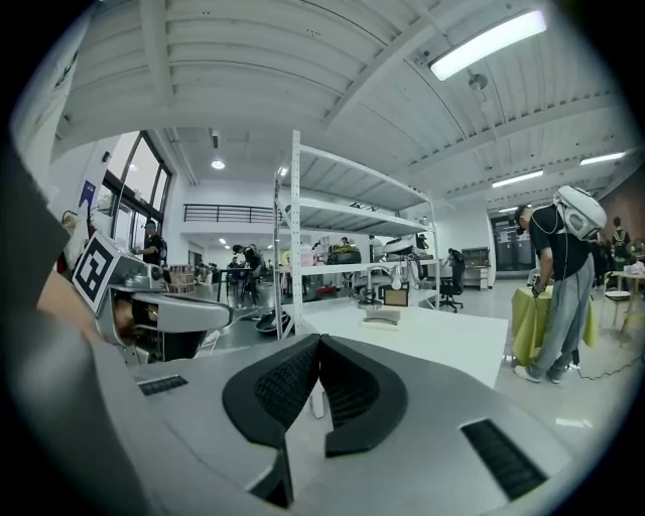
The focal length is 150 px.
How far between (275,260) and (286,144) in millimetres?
4310

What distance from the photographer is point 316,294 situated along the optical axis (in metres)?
2.054

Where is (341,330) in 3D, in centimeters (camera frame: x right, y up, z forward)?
(7.8, -30.6, 60.1)

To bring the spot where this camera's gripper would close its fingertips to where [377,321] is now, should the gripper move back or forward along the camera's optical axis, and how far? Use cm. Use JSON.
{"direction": "forward", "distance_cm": 49.0}

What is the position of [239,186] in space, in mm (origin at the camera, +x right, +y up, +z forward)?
(-3639, 3081, 5820)

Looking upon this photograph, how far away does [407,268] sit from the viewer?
1.373 m

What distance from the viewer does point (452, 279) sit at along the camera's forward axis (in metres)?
2.443

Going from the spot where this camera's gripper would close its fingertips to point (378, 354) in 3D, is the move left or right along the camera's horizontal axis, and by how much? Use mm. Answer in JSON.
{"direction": "right", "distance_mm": 41}

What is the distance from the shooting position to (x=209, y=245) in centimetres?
561.4

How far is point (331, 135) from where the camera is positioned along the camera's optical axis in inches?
73.95

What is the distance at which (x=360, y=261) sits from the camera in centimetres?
147.4

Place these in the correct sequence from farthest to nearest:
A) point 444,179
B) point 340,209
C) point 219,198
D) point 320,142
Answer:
point 219,198, point 444,179, point 320,142, point 340,209

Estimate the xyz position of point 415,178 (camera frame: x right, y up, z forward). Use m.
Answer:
(2.113, 1.782, 2.911)

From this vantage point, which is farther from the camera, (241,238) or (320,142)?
(241,238)

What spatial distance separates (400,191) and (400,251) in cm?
73.3

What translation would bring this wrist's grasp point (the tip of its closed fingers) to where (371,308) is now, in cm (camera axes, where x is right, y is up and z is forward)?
(28.9, -24.6, 72.5)

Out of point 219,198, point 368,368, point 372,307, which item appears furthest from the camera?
point 219,198

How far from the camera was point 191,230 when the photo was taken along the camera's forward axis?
509.6 centimetres

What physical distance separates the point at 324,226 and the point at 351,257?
0.440 meters

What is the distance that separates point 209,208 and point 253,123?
4.097 meters

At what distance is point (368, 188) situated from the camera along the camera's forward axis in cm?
156.5

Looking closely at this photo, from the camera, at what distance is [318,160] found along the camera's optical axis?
3.525ft

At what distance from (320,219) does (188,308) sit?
1256 mm

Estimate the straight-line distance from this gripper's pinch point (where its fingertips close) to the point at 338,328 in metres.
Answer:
0.576

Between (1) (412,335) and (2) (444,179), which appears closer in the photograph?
(1) (412,335)

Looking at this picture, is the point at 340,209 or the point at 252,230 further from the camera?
the point at 252,230

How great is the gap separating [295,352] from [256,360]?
26 mm
